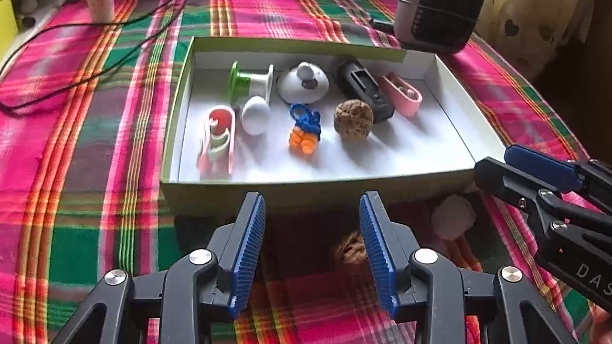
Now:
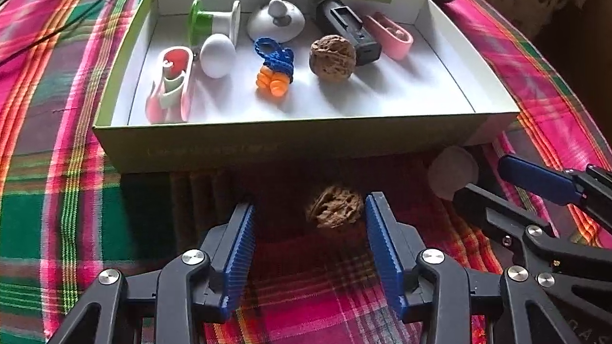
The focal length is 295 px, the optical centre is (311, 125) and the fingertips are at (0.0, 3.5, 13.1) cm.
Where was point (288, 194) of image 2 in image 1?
[319, 238]
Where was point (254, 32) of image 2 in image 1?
[284, 92]
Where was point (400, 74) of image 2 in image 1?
[411, 130]
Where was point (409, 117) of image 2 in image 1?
[419, 175]
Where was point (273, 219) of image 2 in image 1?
[307, 257]
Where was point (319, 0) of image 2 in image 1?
[340, 62]
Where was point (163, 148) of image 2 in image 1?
[217, 200]
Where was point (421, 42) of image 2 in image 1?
[429, 98]
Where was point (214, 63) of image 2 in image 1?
[253, 123]
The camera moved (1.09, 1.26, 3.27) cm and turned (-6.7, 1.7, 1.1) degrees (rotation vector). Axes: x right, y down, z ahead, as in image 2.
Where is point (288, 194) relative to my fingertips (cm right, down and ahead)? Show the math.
Match in image 1: (319, 238)
Lens distortion: small
With the camera's turn undone = (319, 238) rotated by (6.7, -1.7, -1.1) degrees = (312, 200)
Shift in x = 312 - 288 = 24 px
Pixels from centre = 312 - 311 = 1 px
Depth = (focal length * move right - pixels from centre * move ahead) / shift = (295 * 1.09 - 1 * 3.27) / 24 = (321.55 - 3.27) / 24 = 318.28 / 24 = 13.3 cm
Right of the camera = (x - centre x) * depth / focal length = (288 - 311) * 13.3 / 295 = -1.0 cm
Down from the camera = (y - centre y) * depth / focal length = (194 - 125) * 13.3 / 295 = 3.1 cm
From the fingertips = (right, down, depth) - fingertips = (-1.0, 3.1, 13.3) - (0.0, 3.5, 13.1) = (-1.0, -0.4, 0.2) cm
Is that point where the fingertips would close? yes
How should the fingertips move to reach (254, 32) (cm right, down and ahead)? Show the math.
Match in image 1: (284, 92)
Lens distortion: too large to triangulate
Depth ≈ 19.5 cm
Right of the camera ≈ -4.0 cm
Down from the camera ≈ -6.4 cm
From the fingertips = (right, down, depth) - fingertips = (-4.0, -6.4, 19.5) - (0.0, 3.5, 13.1) = (-4.0, -9.9, 6.4) cm
Is that point where the fingertips would close? no
